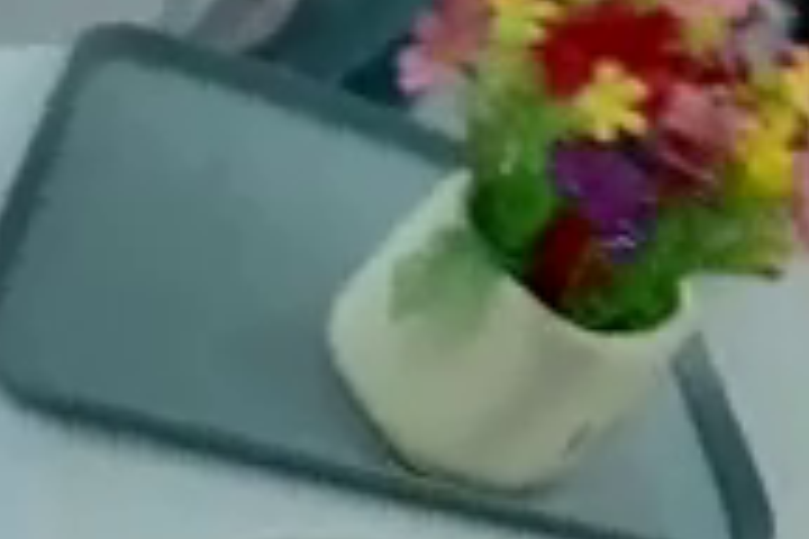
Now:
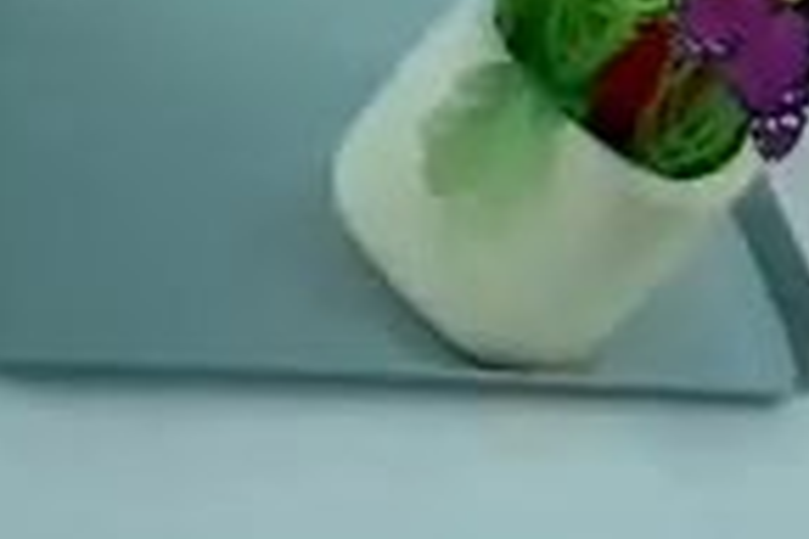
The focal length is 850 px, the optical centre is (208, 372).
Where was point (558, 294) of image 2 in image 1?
[488, 418]
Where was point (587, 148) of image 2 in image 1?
[520, 299]
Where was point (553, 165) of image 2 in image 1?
[489, 308]
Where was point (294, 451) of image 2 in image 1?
[261, 517]
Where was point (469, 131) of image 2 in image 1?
[425, 276]
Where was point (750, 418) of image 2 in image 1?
out of view
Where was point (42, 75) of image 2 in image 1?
[116, 205]
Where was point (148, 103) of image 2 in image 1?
[196, 241]
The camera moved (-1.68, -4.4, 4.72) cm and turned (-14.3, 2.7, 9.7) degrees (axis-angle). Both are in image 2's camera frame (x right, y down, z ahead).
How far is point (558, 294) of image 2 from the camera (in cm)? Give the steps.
In image 1: (488, 418)
Lens distortion: too large to triangulate
Depth by eye ≈ 21.6 cm
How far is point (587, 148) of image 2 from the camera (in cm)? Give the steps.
In image 1: (520, 299)
Lens distortion: too large to triangulate
Depth by eye ≈ 18.7 cm
